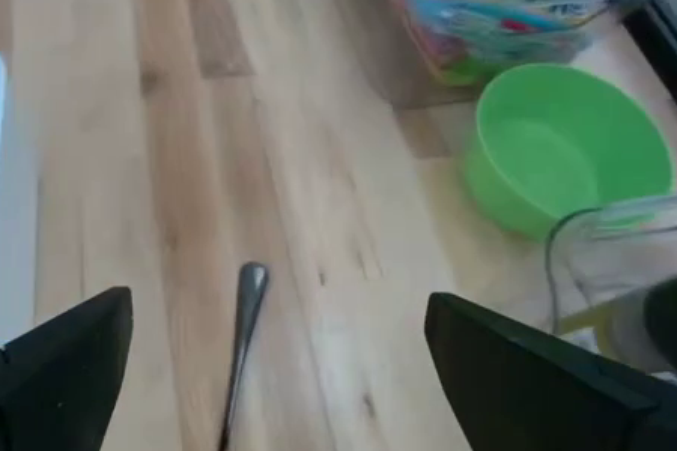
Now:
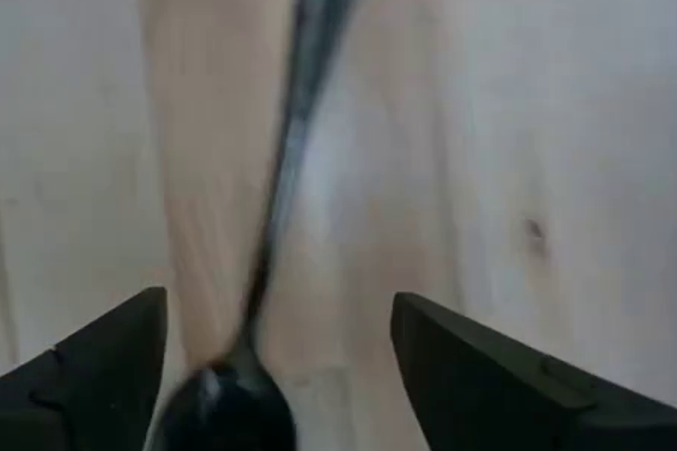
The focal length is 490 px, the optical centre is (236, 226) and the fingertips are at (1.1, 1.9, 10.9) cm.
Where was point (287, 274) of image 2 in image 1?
[239, 435]
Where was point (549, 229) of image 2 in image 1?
[375, 404]
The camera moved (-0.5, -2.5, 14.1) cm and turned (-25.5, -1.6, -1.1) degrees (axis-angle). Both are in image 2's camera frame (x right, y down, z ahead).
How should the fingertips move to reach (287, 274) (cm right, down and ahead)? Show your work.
Match in image 1: (239, 435)
Lens distortion: small
Without the rotation = (239, 435) rotated by (25.5, 1.6, 1.1) degrees = (250, 206)
Disparity in y = 206 - 274 = -68 px
Pixels from centre = 206 - 226 = -20 px
Depth = (focal length * move down - pixels from centre * move ahead) / disparity = (490 * (-2.5) - (-20) * 14.1) / (-68) = (-1225 - (-282)) / (-68) = -943 / (-68) = 13.9 cm
Right of the camera = (x - centre x) * depth / focal length = (287 - 236) * 13.9 / 490 = 1.4 cm
Down from the camera = (y - centre y) * depth / focal length = (274 - 226) * 13.9 / 490 = 1.4 cm
From the fingertips = (right, down, depth) - fingertips = (1.4, 1.4, 13.9) - (1.1, 1.9, 10.9) = (0.3, -0.5, 3.0) cm
Would closing now pinch that exact spot? no
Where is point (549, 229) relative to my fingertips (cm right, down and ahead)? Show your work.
Match in image 1: (375, 404)
Lens distortion: small
Without the rotation = (375, 404) rotated by (25.5, 1.6, 1.1) degrees = (380, 182)
Disparity in x = 380 - 549 = -169 px
Pixels from centre = 380 - 236 = 144 px
Depth = (focal length * move right - pixels from centre * move ahead) / disparity = (490 * (-0.5) - 144 * 14.1) / (-169) = (-245 - 2030.4) / (-169) = -2275.4 / (-169) = 13.5 cm
Right of the camera = (x - centre x) * depth / focal length = (549 - 236) * 13.5 / 490 = 8.6 cm
Down from the camera = (y - centre y) * depth / focal length = (229 - 226) * 13.5 / 490 = 0.1 cm
From the fingertips = (right, down, depth) - fingertips = (8.6, 0.1, 13.5) - (1.1, 1.9, 10.9) = (7.5, -1.8, 2.6) cm
Would closing now pinch that exact spot? no
